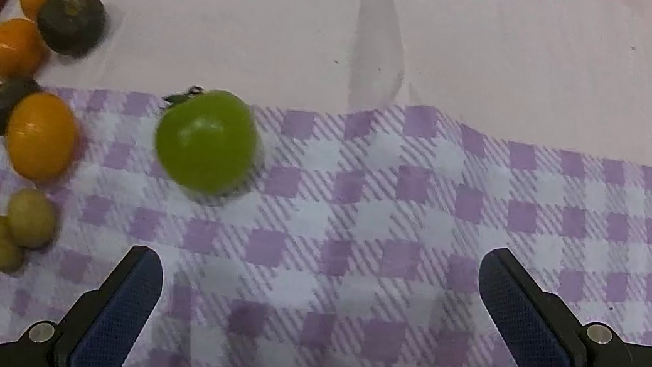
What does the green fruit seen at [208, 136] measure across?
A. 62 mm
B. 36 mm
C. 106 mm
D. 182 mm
B

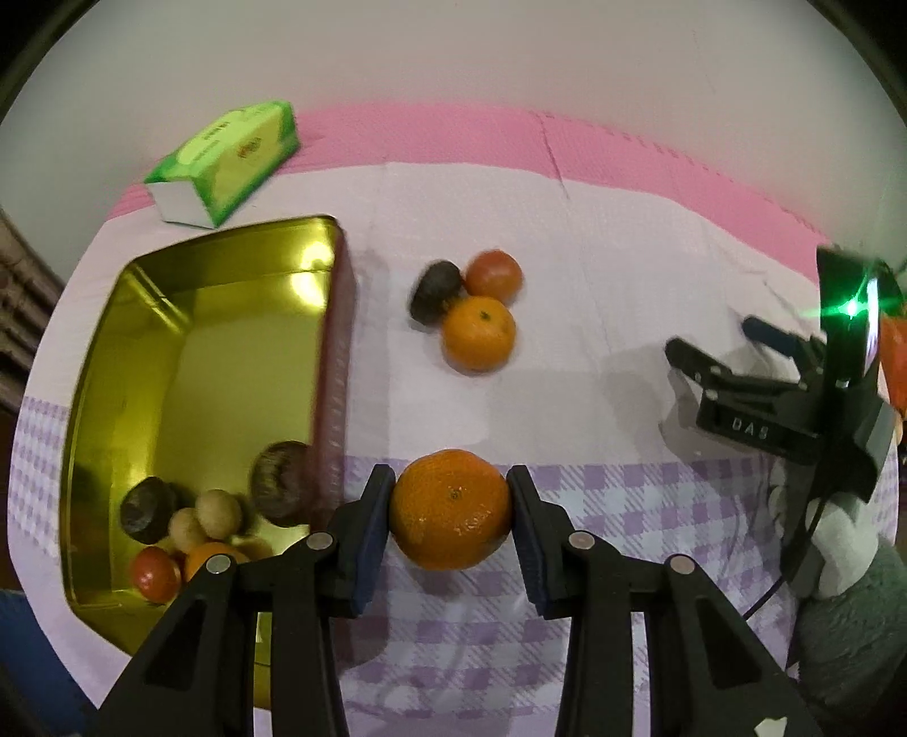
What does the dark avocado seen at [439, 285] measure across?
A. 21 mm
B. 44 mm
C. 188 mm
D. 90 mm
A

